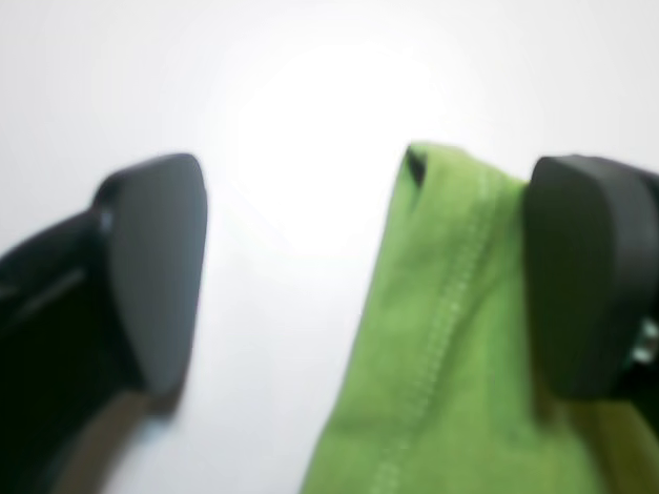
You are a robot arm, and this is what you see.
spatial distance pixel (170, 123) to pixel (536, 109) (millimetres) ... 89
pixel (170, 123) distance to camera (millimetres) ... 138
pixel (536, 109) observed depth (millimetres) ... 136
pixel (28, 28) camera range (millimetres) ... 142
